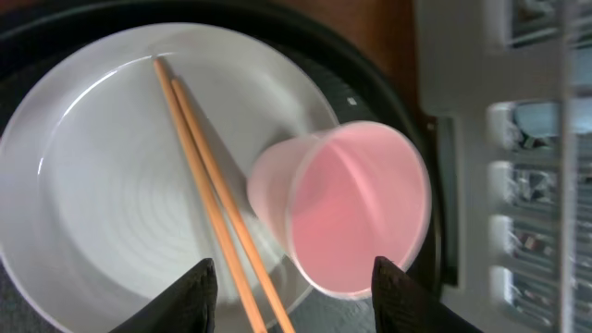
Operator: How far in front of the end effector tip, along its axis, is the white plate at (105, 230) in centimeters? Return JSON.
Robot: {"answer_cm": 7}
Operator: What's the left-right separation from the fingertips to the white plate at (105, 230) in centimeters? Return JSON. Count left as positive.
Robot: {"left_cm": 11}
